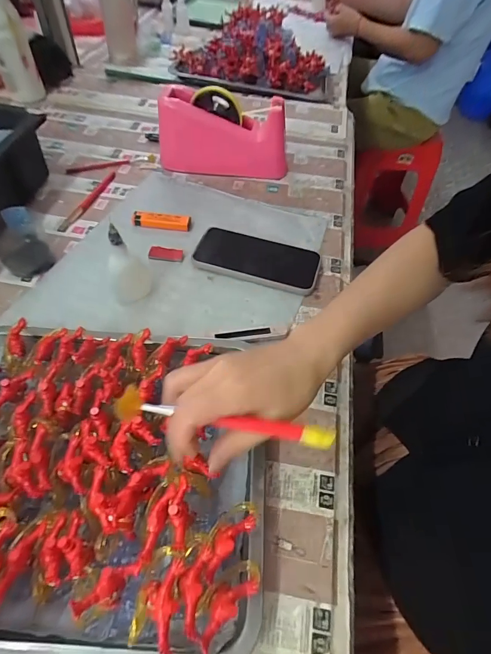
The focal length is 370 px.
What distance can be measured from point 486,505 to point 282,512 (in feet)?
0.744

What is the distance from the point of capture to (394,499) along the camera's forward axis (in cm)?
40.1

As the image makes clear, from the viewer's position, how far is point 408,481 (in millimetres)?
402

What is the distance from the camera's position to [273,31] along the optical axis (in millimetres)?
806

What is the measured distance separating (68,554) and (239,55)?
921mm

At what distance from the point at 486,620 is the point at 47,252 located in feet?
2.062

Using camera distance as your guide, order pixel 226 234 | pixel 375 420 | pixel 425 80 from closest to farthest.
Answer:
pixel 375 420 → pixel 226 234 → pixel 425 80

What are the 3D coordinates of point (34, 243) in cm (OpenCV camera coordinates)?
(-27.4, -10.8, 47.6)

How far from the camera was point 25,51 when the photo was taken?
71.7cm

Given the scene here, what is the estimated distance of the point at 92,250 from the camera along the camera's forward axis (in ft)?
1.608

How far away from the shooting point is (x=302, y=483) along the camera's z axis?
1.072ft

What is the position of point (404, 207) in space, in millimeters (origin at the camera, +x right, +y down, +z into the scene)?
(807, -610, 1869)

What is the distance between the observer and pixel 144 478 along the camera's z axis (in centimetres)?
28.6

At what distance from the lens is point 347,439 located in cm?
36.0

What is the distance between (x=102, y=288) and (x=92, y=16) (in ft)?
3.656

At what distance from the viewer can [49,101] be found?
77.3 cm

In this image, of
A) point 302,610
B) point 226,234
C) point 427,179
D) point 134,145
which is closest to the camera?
point 302,610

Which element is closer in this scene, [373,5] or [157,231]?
[157,231]

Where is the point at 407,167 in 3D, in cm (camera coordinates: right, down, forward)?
(58.3, -57.7, 132.5)

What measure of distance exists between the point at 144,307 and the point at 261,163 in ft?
1.061

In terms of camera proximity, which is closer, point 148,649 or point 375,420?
point 148,649

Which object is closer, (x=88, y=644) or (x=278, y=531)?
(x=88, y=644)

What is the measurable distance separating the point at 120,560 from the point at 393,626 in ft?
0.927
